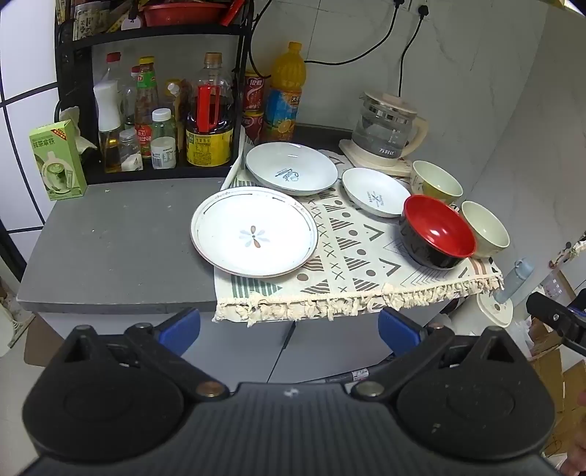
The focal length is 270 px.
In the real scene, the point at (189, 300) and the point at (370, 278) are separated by 28.1 centimetres, point to point.
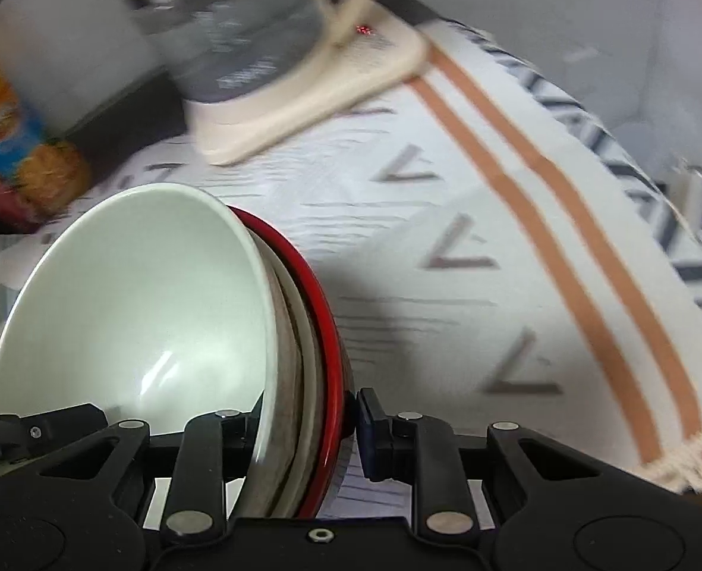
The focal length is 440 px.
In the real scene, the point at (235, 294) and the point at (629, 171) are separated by 26.0 centimetres, point to point.
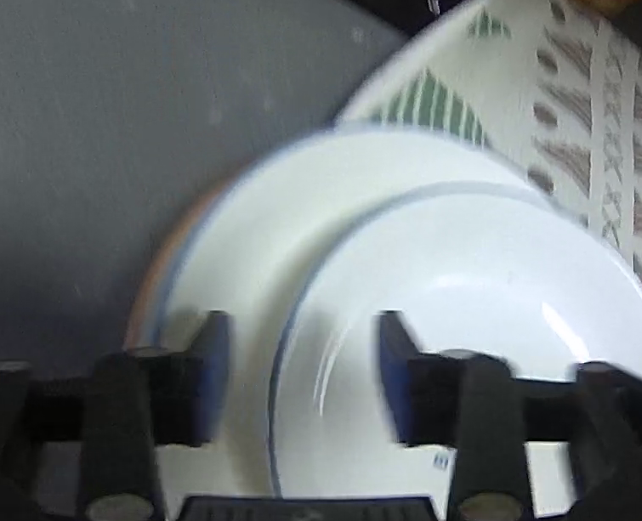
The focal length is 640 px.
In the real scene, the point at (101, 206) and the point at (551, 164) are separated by 23.5 centimetres, point to point.
